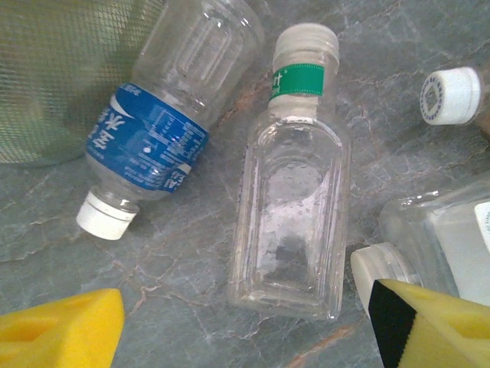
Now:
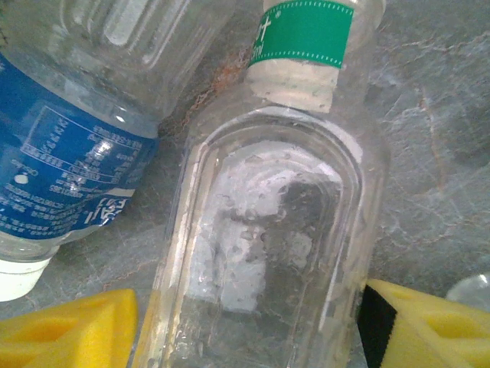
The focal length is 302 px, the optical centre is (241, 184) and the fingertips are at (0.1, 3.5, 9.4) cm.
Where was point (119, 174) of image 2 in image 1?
[191, 152]
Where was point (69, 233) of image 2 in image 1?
[156, 191]
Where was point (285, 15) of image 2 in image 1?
[289, 72]
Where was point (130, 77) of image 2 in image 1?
[205, 96]
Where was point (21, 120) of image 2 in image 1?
[148, 117]
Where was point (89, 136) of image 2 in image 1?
[183, 127]
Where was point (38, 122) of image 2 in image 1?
[160, 118]
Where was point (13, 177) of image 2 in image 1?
[143, 148]
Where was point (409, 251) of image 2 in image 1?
[362, 199]
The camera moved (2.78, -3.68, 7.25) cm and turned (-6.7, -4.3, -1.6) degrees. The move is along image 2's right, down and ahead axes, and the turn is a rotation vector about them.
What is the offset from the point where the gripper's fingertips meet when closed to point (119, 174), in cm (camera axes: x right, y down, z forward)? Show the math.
Match in image 1: (191, 152)
Lens distortion: small
Corrected for the turn = (191, 152) rotated by (6.7, 4.3, 1.6) degrees = (215, 115)
Disparity in x = 215 - 119 = 96 px
Pixels from centre = 215 - 241 = -26 px
Depth = (focal length * move right - pixels from centre * move ahead) / disparity = (302 * 2.78 - (-26) * 7.25) / 96 = (839.56 - (-188.5)) / 96 = 1028.06 / 96 = 10.7 cm
Right of the camera = (x - centre x) * depth / focal length = (119 - 241) * 10.7 / 302 = -4.3 cm
Down from the camera = (y - centre y) * depth / focal length = (174 - 184) * 10.7 / 302 = -0.4 cm
From the fingertips = (right, down, depth) - fingertips = (-4.3, -0.4, 10.7) - (0.1, 3.5, 9.4) = (-4.4, -3.9, 1.3) cm
Between the fingers? no
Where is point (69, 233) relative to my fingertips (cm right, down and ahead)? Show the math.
Match in image 1: (156, 191)
Lens distortion: small
Corrected for the turn = (156, 191) rotated by (6.7, 4.3, 1.6) degrees = (180, 154)
Disparity in x = 180 - 69 = 111 px
Pixels from centre = 180 - 241 = -61 px
Depth = (focal length * move right - pixels from centre * move ahead) / disparity = (302 * 2.78 - (-61) * 7.25) / 111 = (839.56 - (-442.25)) / 111 = 1281.81 / 111 = 11.5 cm
Right of the camera = (x - centre x) * depth / focal length = (69 - 241) * 11.5 / 302 = -6.5 cm
Down from the camera = (y - centre y) * depth / focal length = (233 - 184) * 11.5 / 302 = 1.9 cm
From the fingertips = (right, down, depth) - fingertips = (-6.5, 1.9, 11.5) - (0.1, 3.5, 9.4) = (-6.6, -1.6, 2.1) cm
Between the fingers? no
